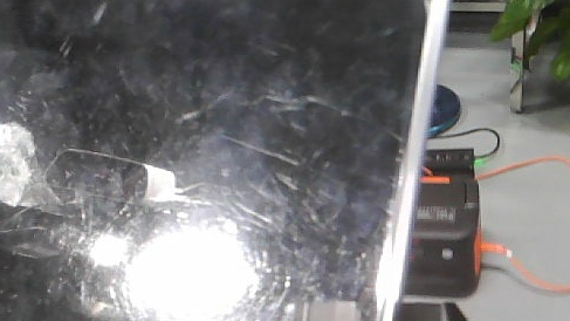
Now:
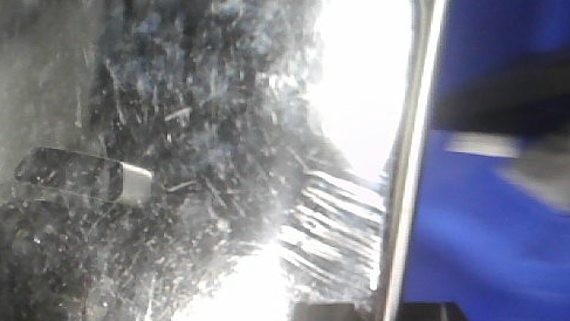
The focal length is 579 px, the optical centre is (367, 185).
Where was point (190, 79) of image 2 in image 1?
[199, 82]
